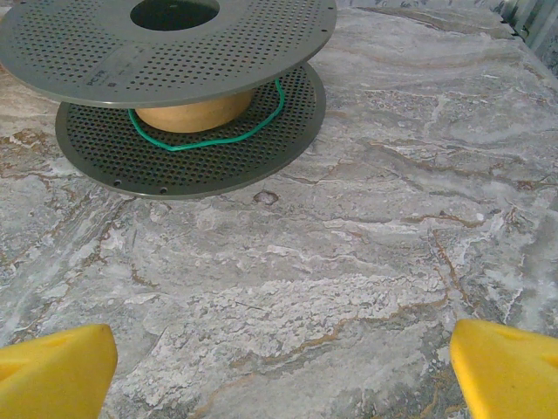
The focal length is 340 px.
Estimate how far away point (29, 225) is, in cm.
19.1
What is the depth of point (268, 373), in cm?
14.4
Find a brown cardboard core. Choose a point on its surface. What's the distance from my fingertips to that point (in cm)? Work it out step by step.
Where the fingertips would meet: pixel (284, 338), depth ~ 9.3 cm
Brown cardboard core: pixel (206, 115), depth ~ 21.9 cm
Forward = object depth - fingertip depth = 21.9 - 9.3 = 12.6 cm
Right of the fingertips ~ -4.9 cm
Down from the fingertips ~ -9.6 cm
Straight-line distance = sqrt(forward**2 + right**2 + down**2) = sqrt(12.6**2 + (-4.9)**2 + (-9.6)**2) = 16.6 cm
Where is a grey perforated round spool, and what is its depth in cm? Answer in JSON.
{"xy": [99, 140], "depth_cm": 22.7}
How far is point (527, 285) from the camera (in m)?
0.17
